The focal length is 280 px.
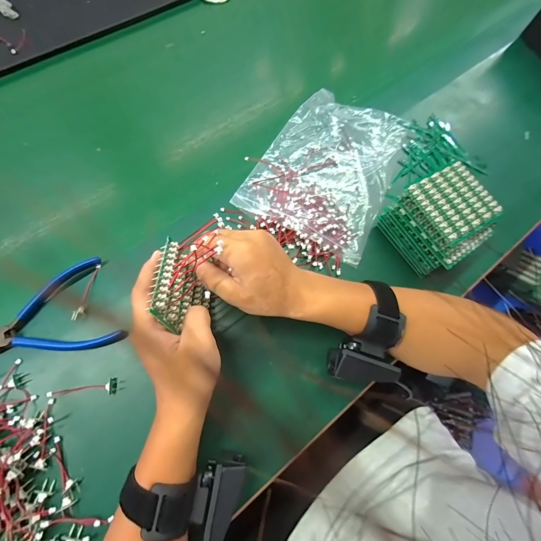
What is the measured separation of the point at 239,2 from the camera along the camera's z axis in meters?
0.55

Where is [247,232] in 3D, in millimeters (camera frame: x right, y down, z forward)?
(-21, -35, 256)

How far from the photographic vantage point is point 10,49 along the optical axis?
45.4 cm

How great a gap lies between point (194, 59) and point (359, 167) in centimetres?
47.4

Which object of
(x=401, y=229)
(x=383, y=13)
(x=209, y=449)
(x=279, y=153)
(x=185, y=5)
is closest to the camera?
(x=209, y=449)

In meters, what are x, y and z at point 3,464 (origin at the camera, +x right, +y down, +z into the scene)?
(-0.241, 0.175, 0.252)

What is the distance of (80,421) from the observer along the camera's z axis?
28.1 cm

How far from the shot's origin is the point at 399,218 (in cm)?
32.6

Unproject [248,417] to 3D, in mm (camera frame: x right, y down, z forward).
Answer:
(-23, 154, 293)

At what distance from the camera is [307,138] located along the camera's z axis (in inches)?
15.89

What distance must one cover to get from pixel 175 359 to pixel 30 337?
7.67 inches

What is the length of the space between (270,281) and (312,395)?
0.479 feet

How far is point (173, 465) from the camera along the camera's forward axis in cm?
21.7

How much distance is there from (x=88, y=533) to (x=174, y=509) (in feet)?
0.38

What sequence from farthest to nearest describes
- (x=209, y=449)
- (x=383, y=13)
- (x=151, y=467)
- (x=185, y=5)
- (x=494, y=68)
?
(x=383, y=13)
(x=185, y=5)
(x=494, y=68)
(x=209, y=449)
(x=151, y=467)

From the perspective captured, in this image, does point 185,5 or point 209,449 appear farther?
point 185,5

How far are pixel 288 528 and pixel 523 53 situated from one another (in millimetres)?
865

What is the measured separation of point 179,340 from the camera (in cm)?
23.0

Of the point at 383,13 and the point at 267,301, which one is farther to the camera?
the point at 383,13

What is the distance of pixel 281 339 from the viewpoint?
31.7 centimetres

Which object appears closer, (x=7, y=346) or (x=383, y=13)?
(x=7, y=346)

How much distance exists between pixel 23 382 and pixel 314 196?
382 millimetres

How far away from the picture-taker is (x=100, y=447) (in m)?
0.28
